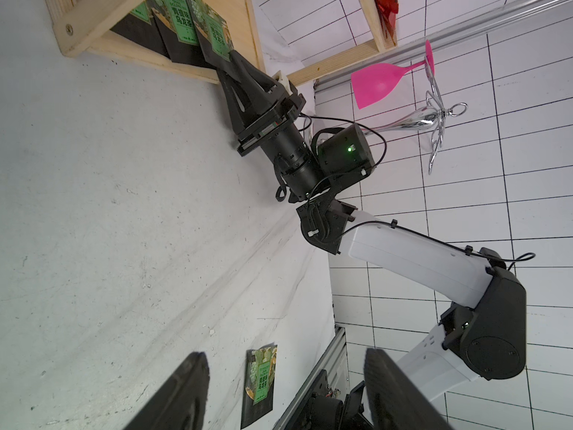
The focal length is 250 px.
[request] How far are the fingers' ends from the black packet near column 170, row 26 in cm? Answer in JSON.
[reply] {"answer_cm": 30.4}
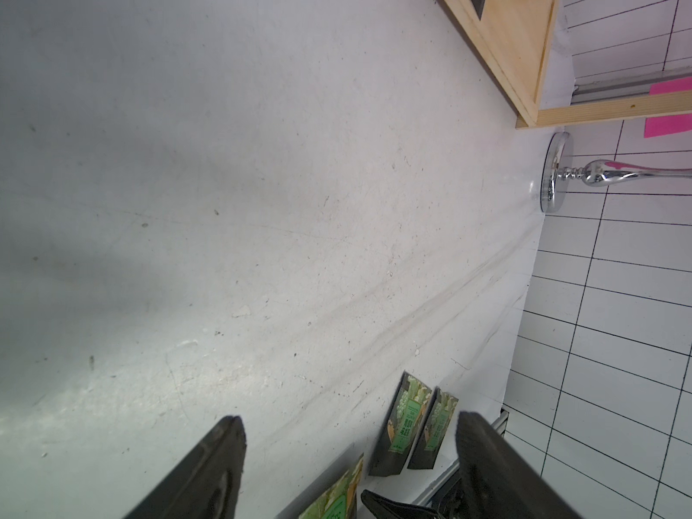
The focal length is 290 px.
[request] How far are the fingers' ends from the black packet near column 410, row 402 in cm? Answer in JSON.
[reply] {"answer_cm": 23.0}
